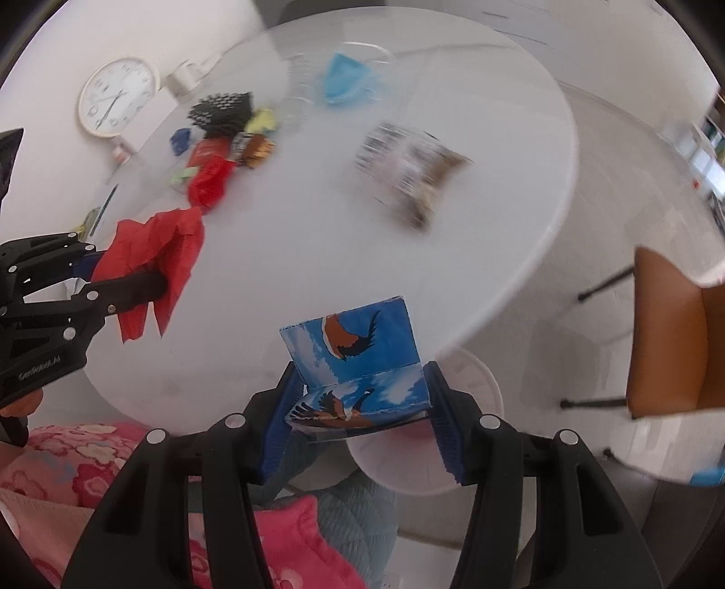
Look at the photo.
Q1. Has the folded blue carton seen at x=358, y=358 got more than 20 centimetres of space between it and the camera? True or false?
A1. False

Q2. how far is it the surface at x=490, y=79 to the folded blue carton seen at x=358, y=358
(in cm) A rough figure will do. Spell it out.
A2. Forty-six centimetres

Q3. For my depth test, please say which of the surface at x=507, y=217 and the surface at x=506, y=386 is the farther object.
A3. The surface at x=506, y=386

